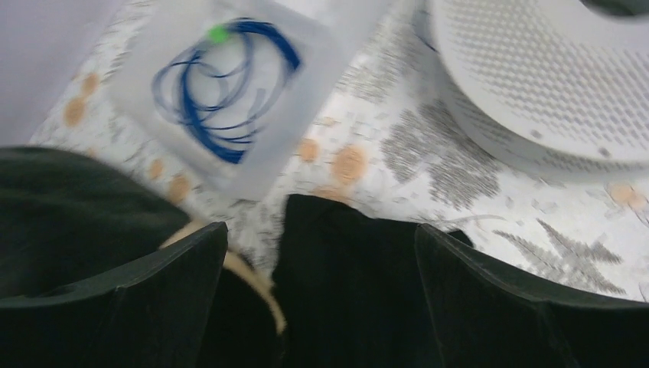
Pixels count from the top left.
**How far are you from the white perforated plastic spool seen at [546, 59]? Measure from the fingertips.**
14.9 centimetres

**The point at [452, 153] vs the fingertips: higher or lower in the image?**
higher

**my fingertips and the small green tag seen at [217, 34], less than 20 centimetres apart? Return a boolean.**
false

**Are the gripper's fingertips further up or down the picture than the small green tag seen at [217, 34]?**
down

